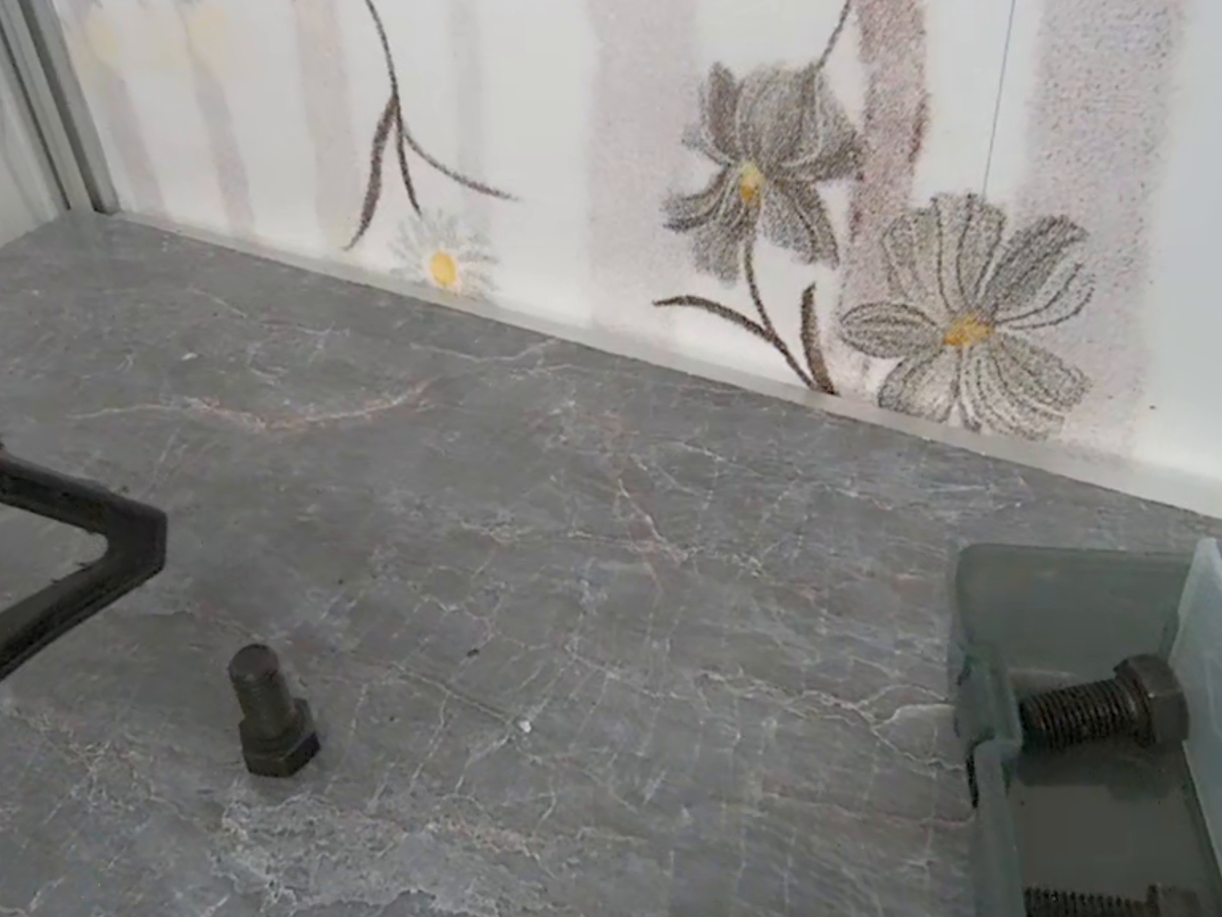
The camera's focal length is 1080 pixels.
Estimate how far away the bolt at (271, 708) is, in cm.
34.7
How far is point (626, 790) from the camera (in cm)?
33.2
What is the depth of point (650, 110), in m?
0.498
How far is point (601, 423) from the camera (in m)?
0.479
